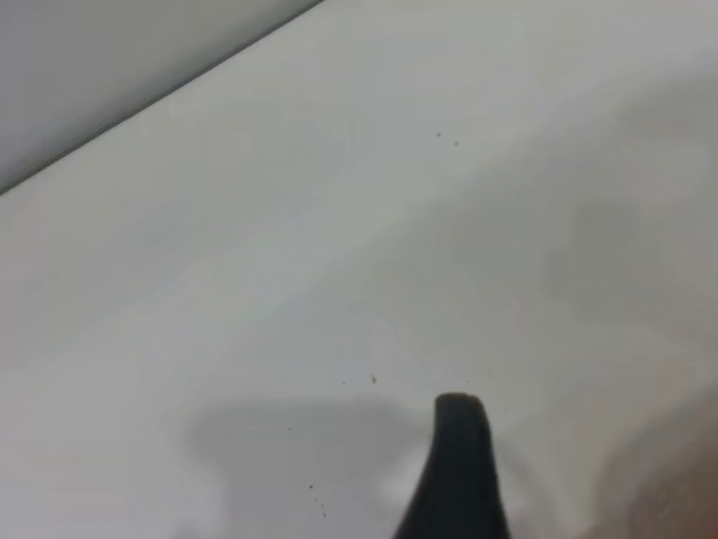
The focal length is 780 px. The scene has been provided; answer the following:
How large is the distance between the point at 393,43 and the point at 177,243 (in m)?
0.158

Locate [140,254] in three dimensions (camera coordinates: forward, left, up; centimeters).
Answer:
(40.4, 11.2, 0.8)

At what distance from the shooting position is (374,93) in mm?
417

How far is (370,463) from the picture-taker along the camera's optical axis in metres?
0.368

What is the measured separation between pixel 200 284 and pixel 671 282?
0.228 metres

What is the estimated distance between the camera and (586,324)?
14.18 inches

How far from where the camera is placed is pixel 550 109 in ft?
1.334

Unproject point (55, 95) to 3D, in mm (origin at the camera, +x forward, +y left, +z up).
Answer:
(463, 177, 101)

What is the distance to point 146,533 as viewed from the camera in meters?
0.361

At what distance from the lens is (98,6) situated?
0.425 m

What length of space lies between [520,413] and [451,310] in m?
0.061

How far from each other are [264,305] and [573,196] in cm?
16.4

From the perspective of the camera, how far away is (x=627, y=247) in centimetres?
37.2

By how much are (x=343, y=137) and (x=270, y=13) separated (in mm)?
128

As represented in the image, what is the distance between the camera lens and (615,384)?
347mm

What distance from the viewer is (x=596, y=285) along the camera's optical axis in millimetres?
367

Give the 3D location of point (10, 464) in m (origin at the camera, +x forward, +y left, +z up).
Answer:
(0.373, 0.163, -0.092)

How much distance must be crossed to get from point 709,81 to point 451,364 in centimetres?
20.0
